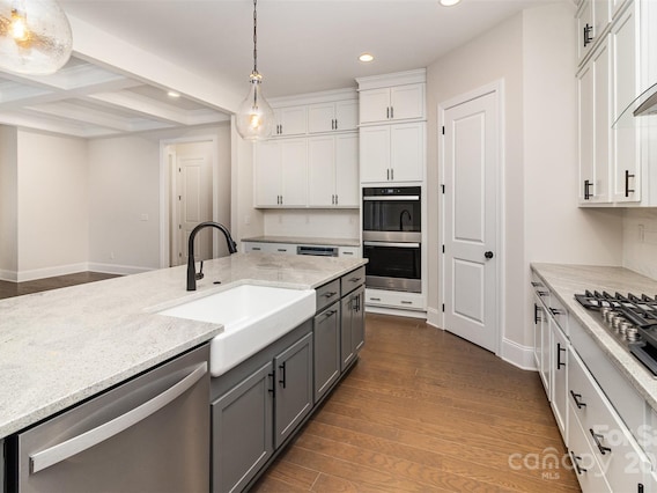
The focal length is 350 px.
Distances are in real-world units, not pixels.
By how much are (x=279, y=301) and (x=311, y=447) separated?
32.3 inches

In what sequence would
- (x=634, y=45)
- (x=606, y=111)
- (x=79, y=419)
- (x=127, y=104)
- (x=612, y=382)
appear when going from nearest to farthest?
(x=79, y=419), (x=612, y=382), (x=634, y=45), (x=606, y=111), (x=127, y=104)

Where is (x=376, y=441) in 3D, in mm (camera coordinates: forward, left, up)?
(1986, -275, -1105)

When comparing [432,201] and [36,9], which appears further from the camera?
[432,201]

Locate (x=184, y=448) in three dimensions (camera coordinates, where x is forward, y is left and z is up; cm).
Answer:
(114, 45, -64)

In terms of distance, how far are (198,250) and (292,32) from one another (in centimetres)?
462

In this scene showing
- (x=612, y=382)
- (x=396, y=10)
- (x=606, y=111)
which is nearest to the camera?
(x=612, y=382)

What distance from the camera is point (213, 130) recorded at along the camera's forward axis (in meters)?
5.96

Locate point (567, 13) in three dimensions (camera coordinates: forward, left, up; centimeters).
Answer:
(270, -189, 184)

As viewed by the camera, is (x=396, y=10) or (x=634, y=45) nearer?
(x=634, y=45)

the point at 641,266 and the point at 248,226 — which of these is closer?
the point at 641,266

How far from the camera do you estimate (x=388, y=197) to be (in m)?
4.26

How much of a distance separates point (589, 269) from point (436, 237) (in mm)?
1600

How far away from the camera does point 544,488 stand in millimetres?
1612

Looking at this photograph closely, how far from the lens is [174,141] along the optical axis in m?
6.39

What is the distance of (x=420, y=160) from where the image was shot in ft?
13.4

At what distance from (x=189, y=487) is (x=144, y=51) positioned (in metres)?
3.99

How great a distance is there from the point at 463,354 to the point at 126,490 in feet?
9.40

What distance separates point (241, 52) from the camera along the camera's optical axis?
3700 mm

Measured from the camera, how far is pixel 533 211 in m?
2.84

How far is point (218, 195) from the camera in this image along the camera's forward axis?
5924 millimetres

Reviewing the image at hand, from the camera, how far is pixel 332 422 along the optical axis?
2.17 meters

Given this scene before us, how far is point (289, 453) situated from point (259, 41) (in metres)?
3.50
